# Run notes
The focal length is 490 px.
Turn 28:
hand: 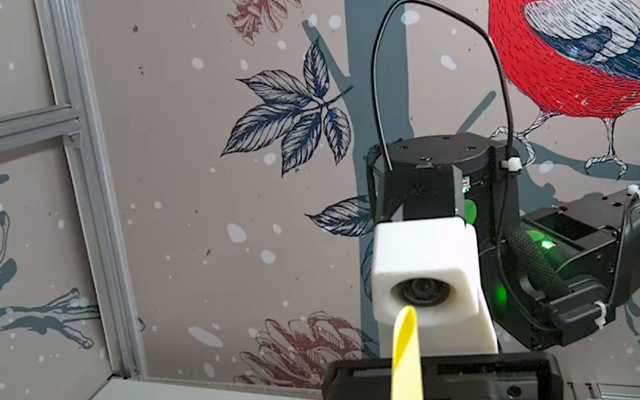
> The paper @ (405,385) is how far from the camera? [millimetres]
107 millimeters
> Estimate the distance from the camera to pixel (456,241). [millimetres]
153 millimeters
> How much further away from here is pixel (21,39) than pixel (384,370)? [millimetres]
556 millimeters
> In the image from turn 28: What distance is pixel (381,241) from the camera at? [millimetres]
162 millimeters
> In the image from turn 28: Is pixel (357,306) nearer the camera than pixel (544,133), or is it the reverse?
pixel (544,133)
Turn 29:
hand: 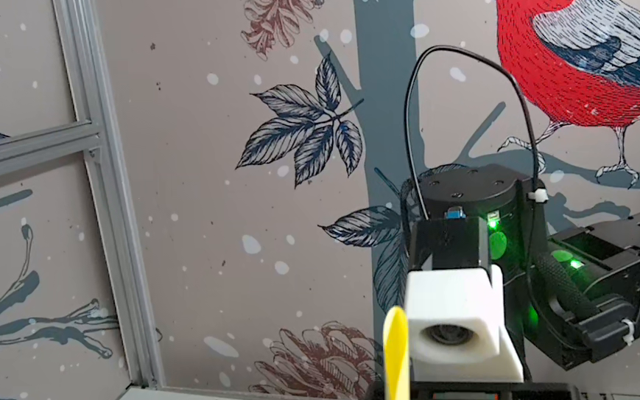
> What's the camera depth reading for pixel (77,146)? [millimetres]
799 millimeters
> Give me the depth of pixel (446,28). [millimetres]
664 millimeters
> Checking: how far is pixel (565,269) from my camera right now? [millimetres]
296 millimeters
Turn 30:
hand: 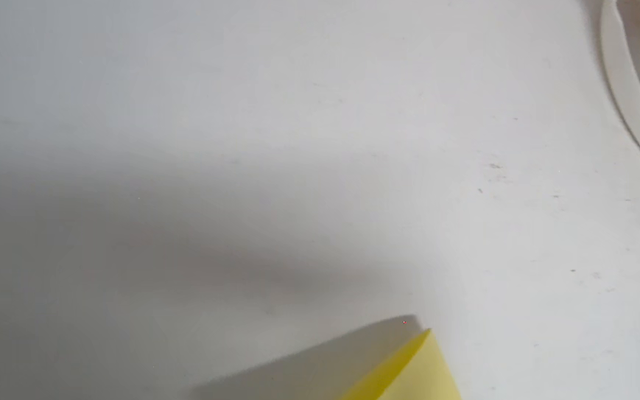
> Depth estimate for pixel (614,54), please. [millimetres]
211 millimeters
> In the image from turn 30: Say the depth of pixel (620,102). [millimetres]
214 millimeters
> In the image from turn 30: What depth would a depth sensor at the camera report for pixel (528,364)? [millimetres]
150 millimeters
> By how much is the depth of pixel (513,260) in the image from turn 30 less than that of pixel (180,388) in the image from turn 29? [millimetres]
827 millimeters
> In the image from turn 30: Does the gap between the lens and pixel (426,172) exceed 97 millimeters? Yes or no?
yes
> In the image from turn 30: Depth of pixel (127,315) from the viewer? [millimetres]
105 millimeters
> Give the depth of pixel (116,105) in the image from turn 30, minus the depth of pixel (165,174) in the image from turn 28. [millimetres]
-731 millimeters
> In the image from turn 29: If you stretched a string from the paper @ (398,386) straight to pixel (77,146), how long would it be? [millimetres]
793 millimeters
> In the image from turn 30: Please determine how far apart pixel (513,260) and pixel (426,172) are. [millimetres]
43 millimeters
